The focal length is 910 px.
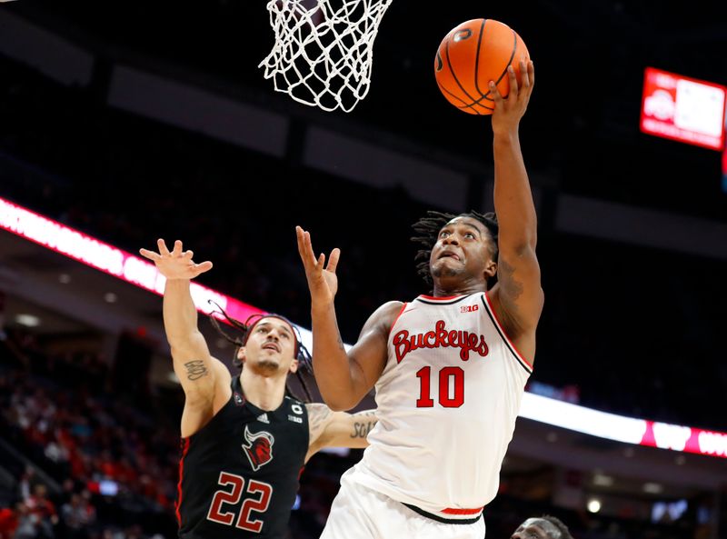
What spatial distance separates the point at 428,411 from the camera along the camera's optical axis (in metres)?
3.01

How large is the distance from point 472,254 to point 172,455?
11.3 metres

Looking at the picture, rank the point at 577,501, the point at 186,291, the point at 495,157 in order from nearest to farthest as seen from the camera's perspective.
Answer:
the point at 495,157
the point at 186,291
the point at 577,501

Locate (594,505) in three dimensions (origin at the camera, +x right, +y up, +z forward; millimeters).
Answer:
(5444, -5562, 21422)

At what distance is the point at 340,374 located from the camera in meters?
3.05

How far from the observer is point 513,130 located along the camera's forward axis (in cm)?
284

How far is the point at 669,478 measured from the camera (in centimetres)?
1986

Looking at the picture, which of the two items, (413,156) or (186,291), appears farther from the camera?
(413,156)

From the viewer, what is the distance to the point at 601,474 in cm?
2056

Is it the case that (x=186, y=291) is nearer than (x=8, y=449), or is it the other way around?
(x=186, y=291)

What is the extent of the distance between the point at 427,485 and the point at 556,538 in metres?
0.80

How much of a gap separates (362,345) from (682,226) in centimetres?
2073

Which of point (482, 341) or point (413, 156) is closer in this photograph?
point (482, 341)

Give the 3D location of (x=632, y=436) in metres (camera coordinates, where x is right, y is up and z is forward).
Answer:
(4.89, -3.04, 16.53)

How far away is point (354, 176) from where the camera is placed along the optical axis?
20.2m

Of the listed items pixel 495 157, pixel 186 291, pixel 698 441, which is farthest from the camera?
pixel 698 441

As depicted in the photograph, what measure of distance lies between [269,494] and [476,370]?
1613 millimetres

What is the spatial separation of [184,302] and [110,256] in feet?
29.6

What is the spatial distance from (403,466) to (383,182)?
1781 centimetres

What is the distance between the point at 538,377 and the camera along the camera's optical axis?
57.8ft

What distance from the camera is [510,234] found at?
286 cm

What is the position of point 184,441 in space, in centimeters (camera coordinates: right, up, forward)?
(-86, -82, 434)

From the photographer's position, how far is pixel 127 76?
18141mm
